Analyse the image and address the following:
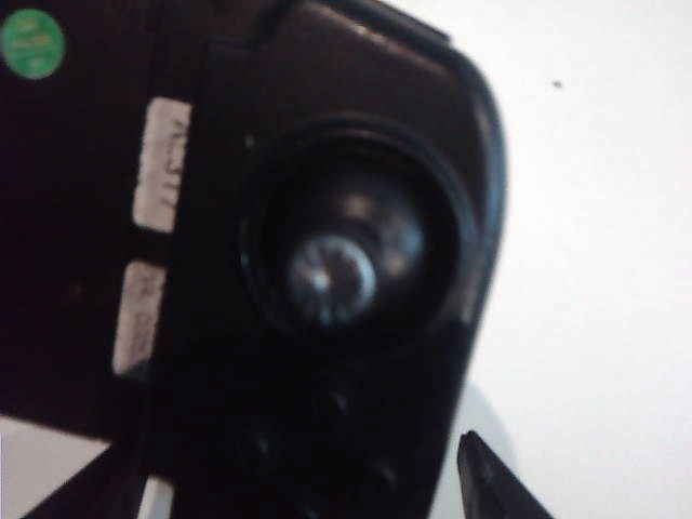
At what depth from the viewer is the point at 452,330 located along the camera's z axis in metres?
0.066

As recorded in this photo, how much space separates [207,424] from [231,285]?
0.022 metres

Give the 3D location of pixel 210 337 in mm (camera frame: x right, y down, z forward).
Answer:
(-20, 12, 71)

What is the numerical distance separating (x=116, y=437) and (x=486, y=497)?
62mm

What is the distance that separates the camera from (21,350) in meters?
0.082

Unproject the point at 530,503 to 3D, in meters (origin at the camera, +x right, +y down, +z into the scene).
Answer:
(0.028, 0.038, 0.077)

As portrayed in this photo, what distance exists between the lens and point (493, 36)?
0.307ft

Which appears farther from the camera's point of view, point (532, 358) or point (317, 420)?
point (532, 358)

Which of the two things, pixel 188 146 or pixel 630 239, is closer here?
pixel 188 146

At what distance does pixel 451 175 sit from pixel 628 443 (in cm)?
9.1

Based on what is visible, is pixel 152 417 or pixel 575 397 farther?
pixel 575 397

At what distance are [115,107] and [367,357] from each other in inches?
1.99

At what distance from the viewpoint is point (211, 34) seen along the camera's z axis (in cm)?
6.6

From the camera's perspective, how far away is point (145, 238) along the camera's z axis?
75mm

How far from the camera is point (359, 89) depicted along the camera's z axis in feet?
0.203

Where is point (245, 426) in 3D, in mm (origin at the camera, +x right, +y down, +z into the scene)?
(-16, 25, 72)

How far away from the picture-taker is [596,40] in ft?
0.303

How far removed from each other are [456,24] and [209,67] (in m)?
0.052

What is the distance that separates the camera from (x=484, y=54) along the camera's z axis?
0.310 ft

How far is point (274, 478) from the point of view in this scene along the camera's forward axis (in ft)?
0.241

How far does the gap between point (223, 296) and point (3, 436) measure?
0.347 feet
